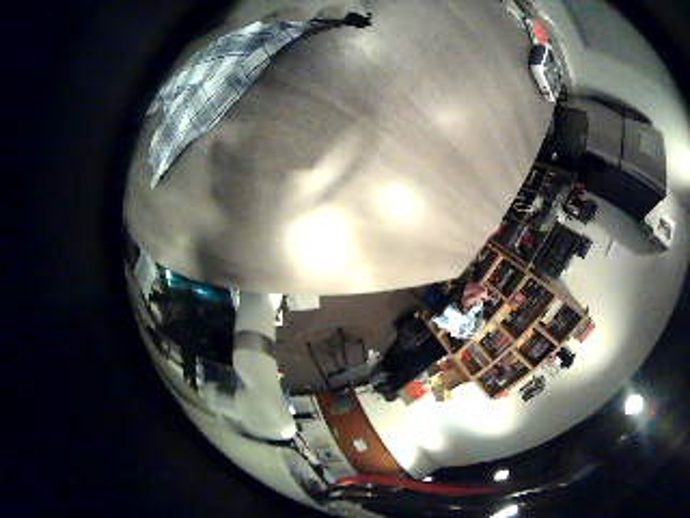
From the camera, how far is point <337, 335>? Round it. 150 cm.
Is the pale wood-grain bench at <367, 152> further back in the scene than point <421, 342>? Return a boolean. False
Need depth of point <399, 355> from the camera. Round it. 207 cm.
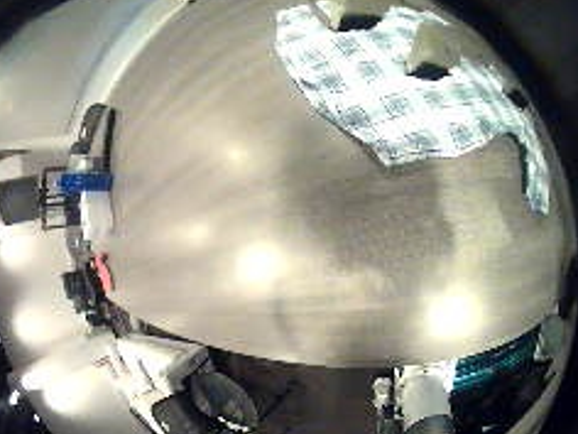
From the camera, how far is the table at <253, 214>? Round it. 29 cm.
Is point <226, 175> further back in the scene than point <123, 359>? Return a boolean. False
Need depth of point <344, 376> from the camera. Round it. 88 cm.
